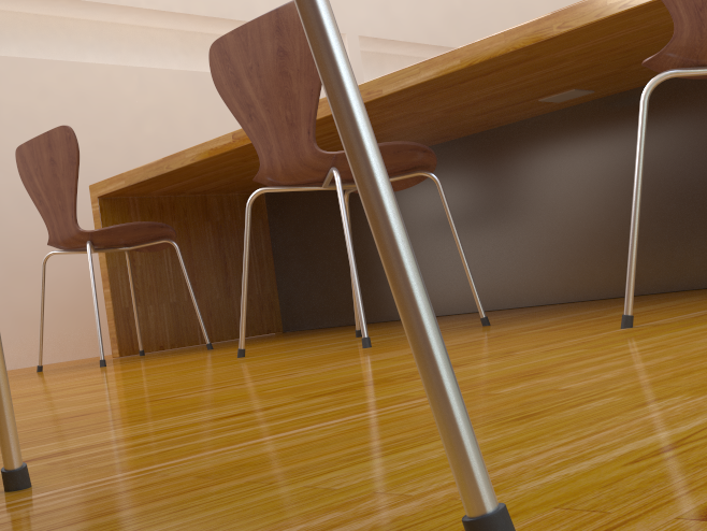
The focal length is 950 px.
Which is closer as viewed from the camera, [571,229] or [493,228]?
[571,229]

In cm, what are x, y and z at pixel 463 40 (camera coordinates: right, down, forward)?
(65, -132, 567)

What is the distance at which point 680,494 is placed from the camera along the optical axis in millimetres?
379

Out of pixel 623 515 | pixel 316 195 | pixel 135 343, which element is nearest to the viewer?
pixel 623 515

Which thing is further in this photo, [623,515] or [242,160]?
[242,160]

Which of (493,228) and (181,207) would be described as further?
(181,207)

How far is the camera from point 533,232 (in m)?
2.86

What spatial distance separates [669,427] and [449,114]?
214cm

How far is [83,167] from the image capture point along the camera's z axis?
3923 millimetres

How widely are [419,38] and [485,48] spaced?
3471 millimetres

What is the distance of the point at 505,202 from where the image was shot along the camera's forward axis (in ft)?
9.62

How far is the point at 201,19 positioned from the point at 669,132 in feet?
8.56

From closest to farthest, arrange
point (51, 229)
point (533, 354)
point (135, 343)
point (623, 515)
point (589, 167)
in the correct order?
point (623, 515), point (533, 354), point (589, 167), point (51, 229), point (135, 343)

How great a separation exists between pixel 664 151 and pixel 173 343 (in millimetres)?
1825

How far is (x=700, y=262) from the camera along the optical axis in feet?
8.14

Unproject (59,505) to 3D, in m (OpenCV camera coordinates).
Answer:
(-0.17, 0.14, 0.55)

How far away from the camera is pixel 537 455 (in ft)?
1.66

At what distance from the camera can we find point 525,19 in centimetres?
612

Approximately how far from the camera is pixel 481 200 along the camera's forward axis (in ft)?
9.83

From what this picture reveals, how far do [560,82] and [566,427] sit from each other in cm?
191

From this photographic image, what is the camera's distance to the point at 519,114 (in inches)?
109

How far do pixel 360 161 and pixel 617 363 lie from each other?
2.11ft

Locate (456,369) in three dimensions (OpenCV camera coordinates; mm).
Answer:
(118, 119, 1091)
